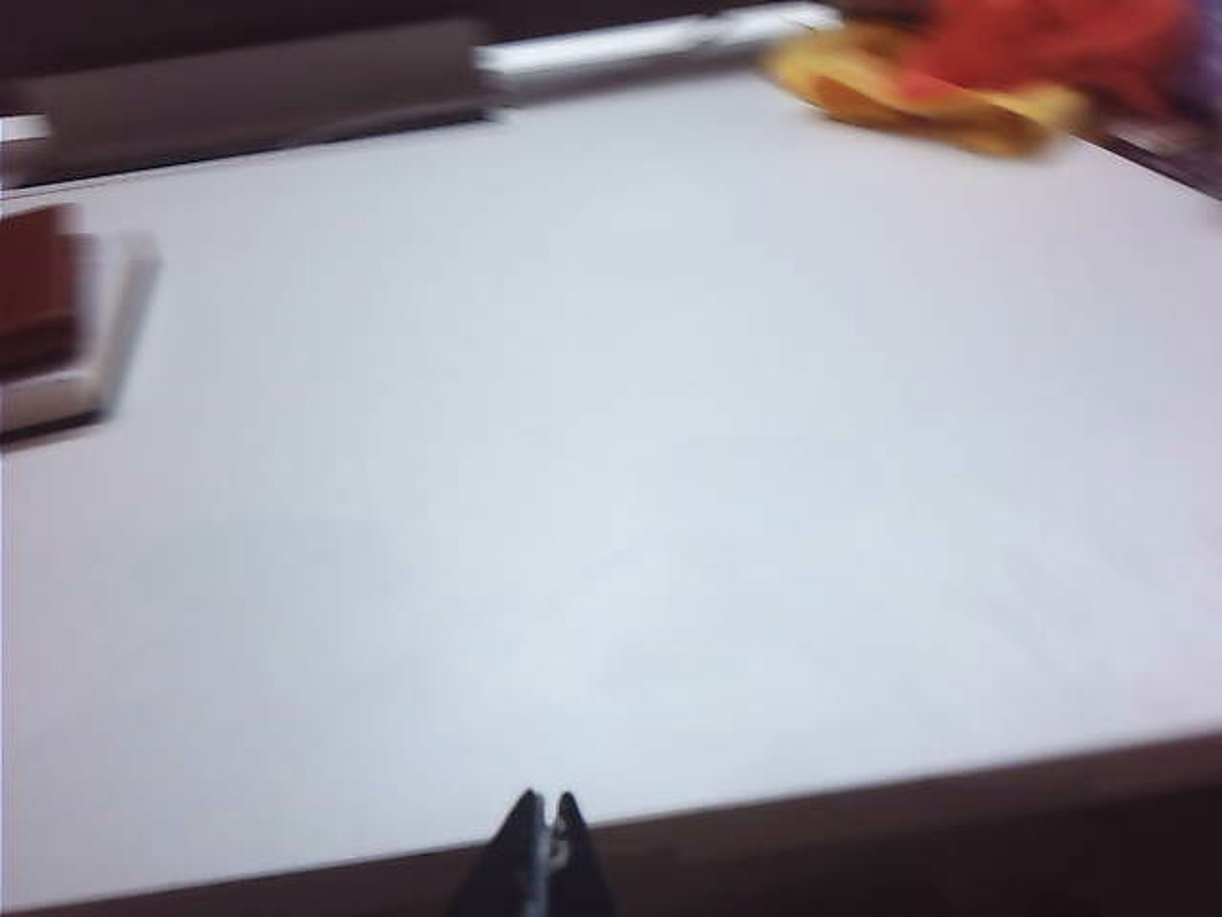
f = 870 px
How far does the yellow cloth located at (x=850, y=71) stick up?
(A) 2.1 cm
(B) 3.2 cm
B
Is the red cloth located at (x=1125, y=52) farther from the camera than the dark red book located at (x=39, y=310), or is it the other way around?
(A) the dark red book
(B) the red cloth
B
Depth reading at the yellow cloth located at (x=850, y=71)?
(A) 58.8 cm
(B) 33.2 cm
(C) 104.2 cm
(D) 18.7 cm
A
